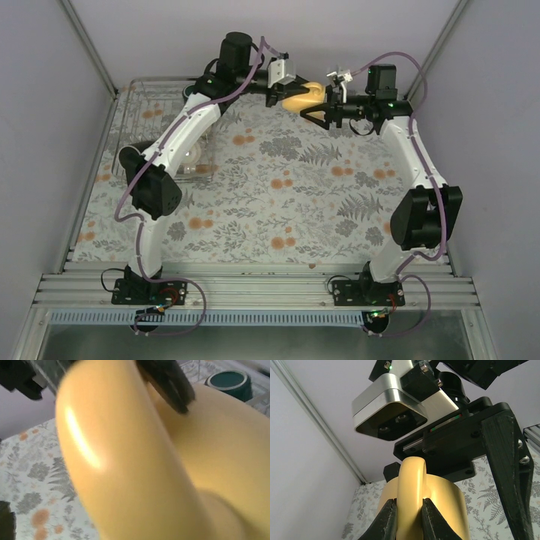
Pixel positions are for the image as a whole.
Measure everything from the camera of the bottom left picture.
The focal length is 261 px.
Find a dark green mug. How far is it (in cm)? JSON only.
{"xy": [227, 382], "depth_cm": 48.5}
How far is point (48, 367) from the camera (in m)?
0.074
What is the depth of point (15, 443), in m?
0.777
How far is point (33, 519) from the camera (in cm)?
53.3
